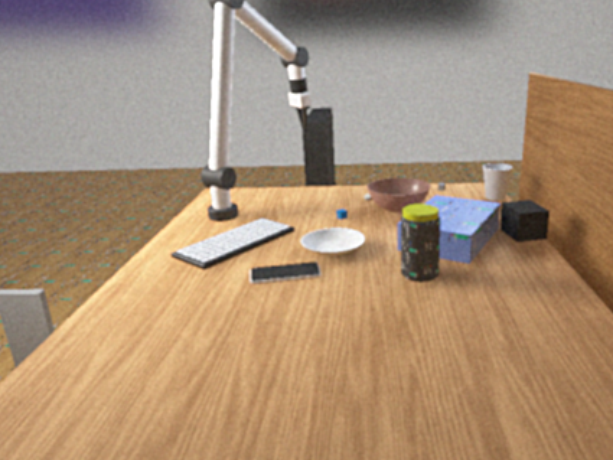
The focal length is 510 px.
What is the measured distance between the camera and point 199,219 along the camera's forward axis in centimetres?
154.9

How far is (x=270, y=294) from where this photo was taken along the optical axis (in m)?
1.070

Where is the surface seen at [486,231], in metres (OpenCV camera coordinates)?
(0.445, 0.003, 1.229)

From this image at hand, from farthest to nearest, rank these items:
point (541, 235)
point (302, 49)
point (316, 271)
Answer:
point (302, 49)
point (541, 235)
point (316, 271)

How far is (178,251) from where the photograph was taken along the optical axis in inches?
50.38

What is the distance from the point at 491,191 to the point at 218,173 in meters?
0.827

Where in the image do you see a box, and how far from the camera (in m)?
(524,221), 1.218 m

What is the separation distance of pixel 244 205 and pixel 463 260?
77.0 centimetres

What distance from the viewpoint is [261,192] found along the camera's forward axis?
1.786m

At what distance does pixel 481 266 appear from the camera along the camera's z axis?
1.127 m

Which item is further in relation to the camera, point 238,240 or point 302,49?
point 302,49

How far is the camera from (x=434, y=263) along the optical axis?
1.059 meters

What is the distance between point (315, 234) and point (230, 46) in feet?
1.918

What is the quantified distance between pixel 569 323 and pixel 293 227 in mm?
744

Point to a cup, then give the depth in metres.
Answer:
[496,180], 1.523 metres

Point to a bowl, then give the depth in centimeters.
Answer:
(332, 241), 131.1 centimeters

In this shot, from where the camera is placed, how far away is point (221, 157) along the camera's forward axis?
1482 millimetres

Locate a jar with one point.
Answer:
(420, 242)

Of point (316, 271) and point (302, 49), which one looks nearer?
point (316, 271)

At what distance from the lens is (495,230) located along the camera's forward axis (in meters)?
1.303

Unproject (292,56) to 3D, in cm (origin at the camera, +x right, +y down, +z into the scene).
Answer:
(-4.7, -58.0, 170.5)
